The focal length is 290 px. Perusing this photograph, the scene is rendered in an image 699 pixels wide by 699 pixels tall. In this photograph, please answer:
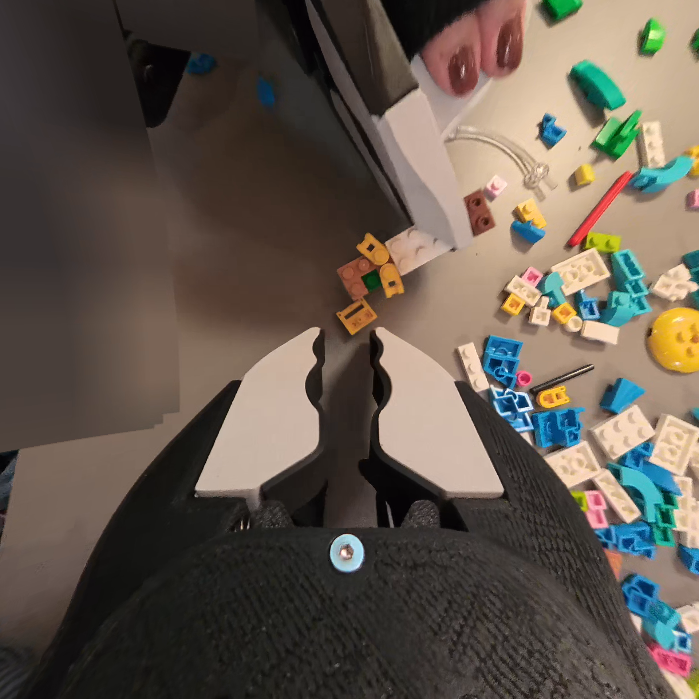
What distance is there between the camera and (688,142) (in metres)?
0.153

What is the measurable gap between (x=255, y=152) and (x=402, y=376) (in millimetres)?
152

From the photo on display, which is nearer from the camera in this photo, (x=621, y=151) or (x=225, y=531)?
(x=225, y=531)

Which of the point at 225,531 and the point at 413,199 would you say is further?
the point at 413,199

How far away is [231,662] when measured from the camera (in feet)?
0.126

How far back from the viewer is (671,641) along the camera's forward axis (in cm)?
12.8

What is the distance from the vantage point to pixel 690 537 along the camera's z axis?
135 mm

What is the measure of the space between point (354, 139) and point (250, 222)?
0.067 m

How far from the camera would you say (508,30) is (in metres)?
0.087

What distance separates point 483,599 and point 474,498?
0.020m

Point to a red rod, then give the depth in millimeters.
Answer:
(601, 208), 148 millimeters

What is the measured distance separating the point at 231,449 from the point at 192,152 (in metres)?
0.173

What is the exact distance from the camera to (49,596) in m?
0.147

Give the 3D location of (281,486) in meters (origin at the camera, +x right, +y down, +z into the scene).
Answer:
(-0.015, 0.031, 0.066)

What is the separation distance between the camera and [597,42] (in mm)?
159

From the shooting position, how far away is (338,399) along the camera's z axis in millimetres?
150

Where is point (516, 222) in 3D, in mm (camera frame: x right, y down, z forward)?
(86, -65, 151)

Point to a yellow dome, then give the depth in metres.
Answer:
(677, 340), 0.140 metres

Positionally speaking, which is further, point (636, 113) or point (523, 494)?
point (636, 113)
